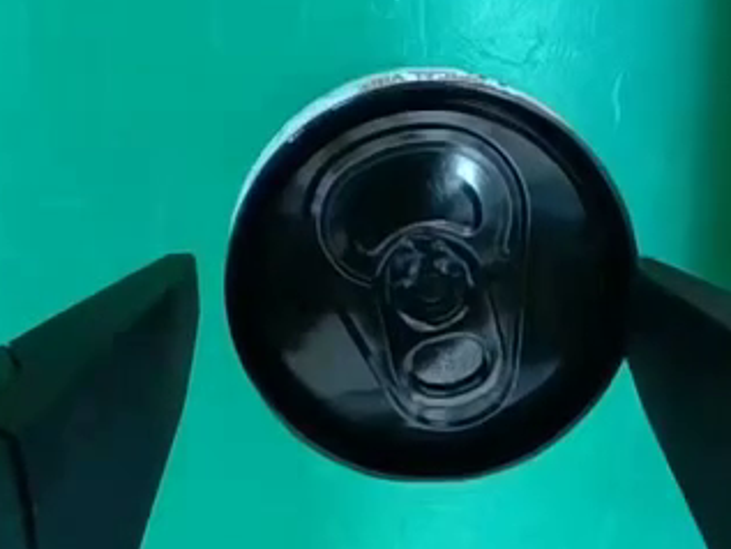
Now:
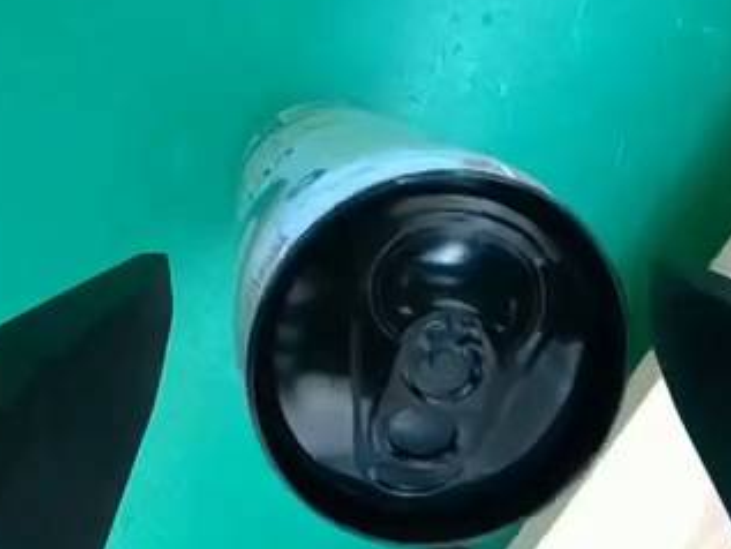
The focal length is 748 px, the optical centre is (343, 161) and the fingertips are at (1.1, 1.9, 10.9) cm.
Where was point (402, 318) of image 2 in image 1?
[369, 253]
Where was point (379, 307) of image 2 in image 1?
[337, 250]
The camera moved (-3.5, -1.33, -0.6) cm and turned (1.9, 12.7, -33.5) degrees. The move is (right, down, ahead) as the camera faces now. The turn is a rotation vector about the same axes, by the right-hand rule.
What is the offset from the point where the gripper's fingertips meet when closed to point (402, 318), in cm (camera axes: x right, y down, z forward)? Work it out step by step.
Same point in image 1: (369, 253)
Lens distortion: small
Corrected for the turn = (369, 253) rotated by (-1.9, -12.7, 33.5) degrees = (146, 230)
Parallax in x = 146 − 402 = -256 px
Pixels from centre = 146 − 343 = -197 px
Depth = (focal length × move right − pixels from centre × move ahead) / parallax = (748 × (-3.5) − (-197) × (-0.6)) / (-256) = (-2618 − 118.2) / (-256) = -2736.2 / (-256) = 10.7 cm
Right of the camera = (x − centre x) × depth / focal length = (402 − 343) × 10.7 / 748 = 0.8 cm
Down from the camera = (y − centre y) × depth / focal length = (318 − 161) × 10.7 / 748 = 2.2 cm
From the fingertips = (right, down, depth) − fingertips = (0.8, 2.2, 10.7) − (1.1, 1.9, 10.9) = (-0.3, 0.3, -0.2) cm
Between the fingers? yes
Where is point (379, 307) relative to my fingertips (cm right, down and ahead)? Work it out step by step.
Same point in image 1: (337, 250)
Lens distortion: small
Corrected for the turn = (337, 250) rotated by (-1.9, -12.7, 33.5) degrees = (119, 210)
Parallax in x = 119 − 379 = -260 px
Pixels from centre = 119 − 343 = -224 px
Depth = (focal length × move right − pixels from centre × move ahead) / parallax = (748 × (-3.5) − (-224) × (-0.6)) / (-260) = (-2618 − 134.4) / (-260) = -2752.4 / (-260) = 10.6 cm
Right of the camera = (x − centre x) × depth / focal length = (379 − 343) × 10.6 / 748 = 0.5 cm
Down from the camera = (y − centre y) × depth / focal length = (307 − 161) × 10.6 / 748 = 2.1 cm
From the fingertips = (right, down, depth) − fingertips = (0.5, 2.1, 10.6) − (1.1, 1.9, 10.9) = (-0.6, 0.2, -0.3) cm
Between the fingers? yes
